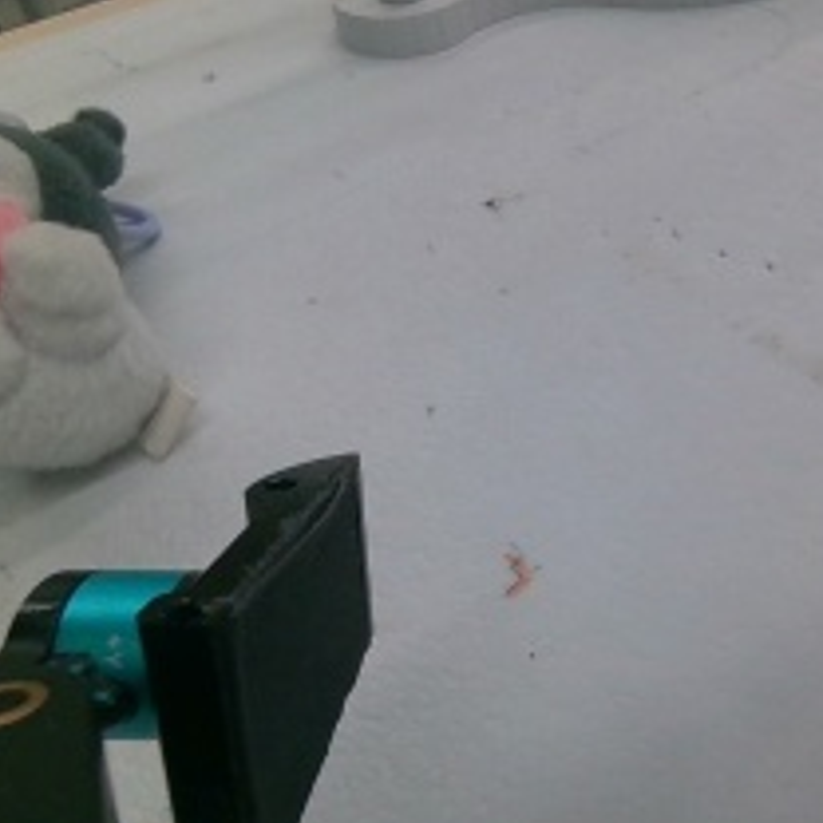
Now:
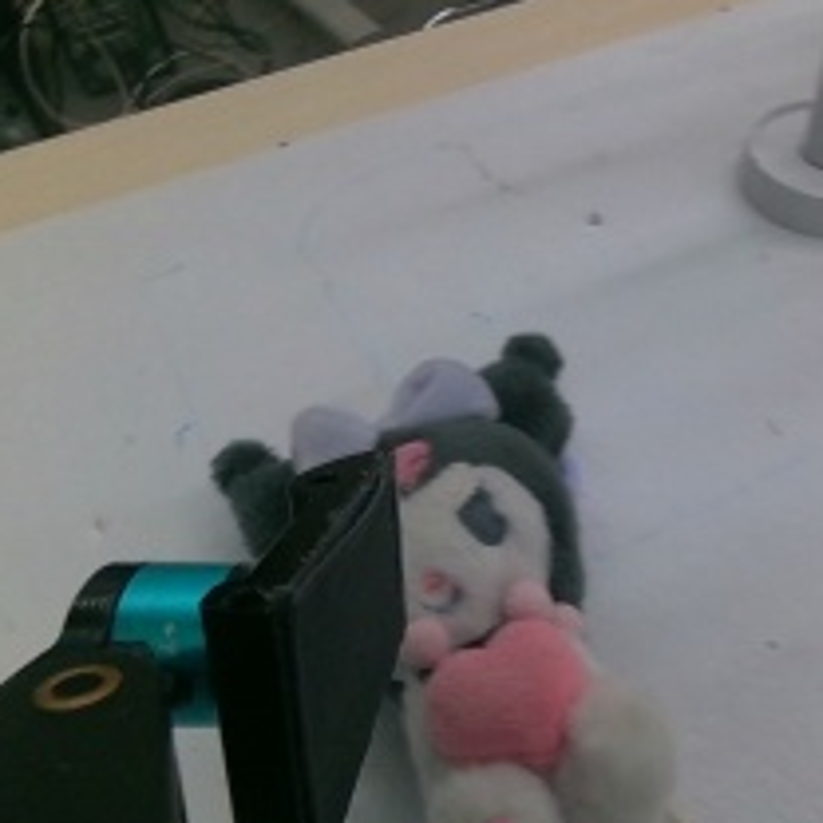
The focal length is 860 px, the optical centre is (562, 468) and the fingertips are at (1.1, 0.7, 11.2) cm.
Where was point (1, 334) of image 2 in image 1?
out of view
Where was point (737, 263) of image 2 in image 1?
[327, 82]
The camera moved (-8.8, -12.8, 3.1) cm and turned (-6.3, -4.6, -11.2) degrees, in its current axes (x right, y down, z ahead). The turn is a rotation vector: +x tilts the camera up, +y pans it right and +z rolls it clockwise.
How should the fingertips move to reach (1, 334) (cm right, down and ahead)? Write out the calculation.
In image 1: out of view, so can't triangulate
Estimated depth ≈ 26.6 cm
Right of the camera ≈ -17.5 cm
Down from the camera ≈ -4.2 cm
Offset = (right, down, depth) - fingertips = (-17.5, -4.2, 26.6) - (1.1, 0.7, 11.2) = (-18.6, -4.9, 15.4) cm
Between the fingers? no
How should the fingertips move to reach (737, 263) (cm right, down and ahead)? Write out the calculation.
In image 1: (327, 82)
Lens distortion: small
With the camera's turn undone = (327, 82) rotated by (6.3, 4.6, 11.2) degrees = (479, -65)
Shift in y = -65 - 263 = -328 px
Pixels from centre = -65 - 468 = -533 px
Depth = (focal length · move down - pixels from centre · move ahead) / shift = (860 · (-12.8) - (-533) · 3.1) / (-328) = (-11008 - (-1652.3)) / (-328) = -9355.7 / (-328) = 28.5 cm
Right of the camera = (x - centre x) · depth / focal length = (737 - 562) · 28.5 / 860 = 5.8 cm
Down from the camera = (y - centre y) · depth / focal length = (263 - 468) · 28.5 / 860 = -6.8 cm
Offset = (right, down, depth) - fingertips = (5.8, -6.8, 28.5) - (1.1, 0.7, 11.2) = (4.7, -7.5, 17.3) cm
Between the fingers? no
